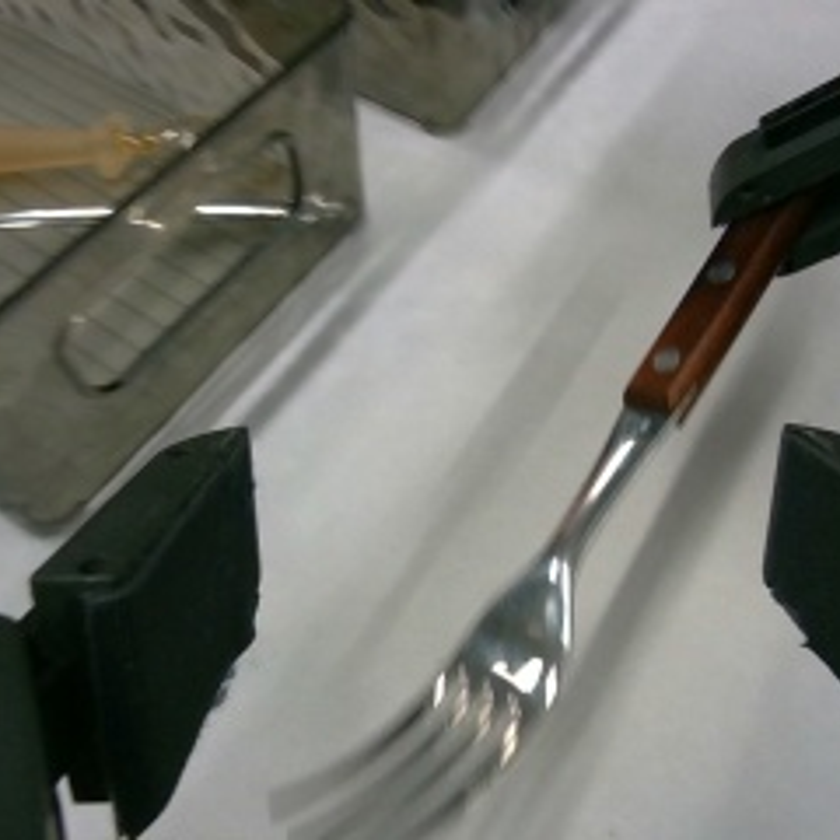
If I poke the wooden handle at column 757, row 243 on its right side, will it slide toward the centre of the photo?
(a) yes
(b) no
a
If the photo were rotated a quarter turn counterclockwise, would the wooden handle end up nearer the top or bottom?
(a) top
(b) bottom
a
